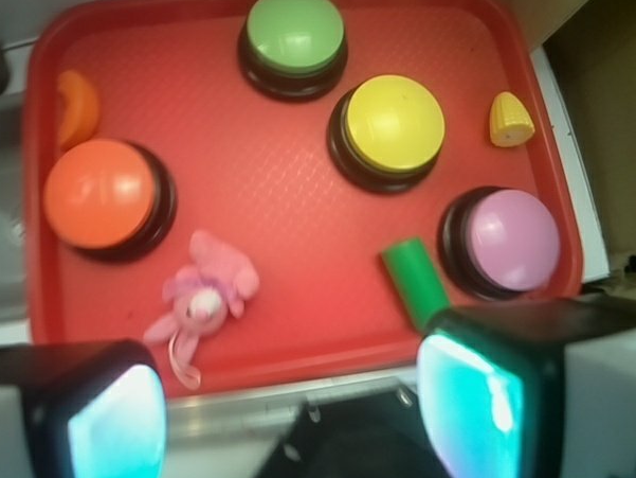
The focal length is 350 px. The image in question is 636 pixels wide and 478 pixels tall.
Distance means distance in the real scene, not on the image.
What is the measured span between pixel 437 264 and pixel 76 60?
1.094ft

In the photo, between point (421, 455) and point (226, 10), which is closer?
point (421, 455)

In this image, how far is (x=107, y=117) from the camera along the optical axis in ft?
0.839

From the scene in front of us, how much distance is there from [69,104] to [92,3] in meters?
0.092

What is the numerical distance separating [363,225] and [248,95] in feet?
0.450

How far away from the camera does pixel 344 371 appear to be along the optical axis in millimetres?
243

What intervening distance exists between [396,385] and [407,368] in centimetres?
1.7

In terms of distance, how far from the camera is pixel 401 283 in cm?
25.1

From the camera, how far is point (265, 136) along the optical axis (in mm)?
269

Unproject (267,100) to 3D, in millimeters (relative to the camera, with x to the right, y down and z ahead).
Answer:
(-40, -111, 275)

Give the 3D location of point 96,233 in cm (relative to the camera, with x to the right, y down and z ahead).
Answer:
(-14.0, -0.3, 21.0)

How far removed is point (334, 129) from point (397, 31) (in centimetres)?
12.3

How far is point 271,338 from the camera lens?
9.78 inches

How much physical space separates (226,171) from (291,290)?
0.102m

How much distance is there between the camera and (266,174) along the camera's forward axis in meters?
0.264

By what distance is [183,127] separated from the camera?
10.27 inches

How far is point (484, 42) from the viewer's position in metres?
0.317

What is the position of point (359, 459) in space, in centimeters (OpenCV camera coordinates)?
(2.5, 12.8, 20.0)

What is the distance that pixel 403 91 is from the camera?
0.830 feet

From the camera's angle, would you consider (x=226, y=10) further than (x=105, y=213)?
Yes

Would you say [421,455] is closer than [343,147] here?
Yes
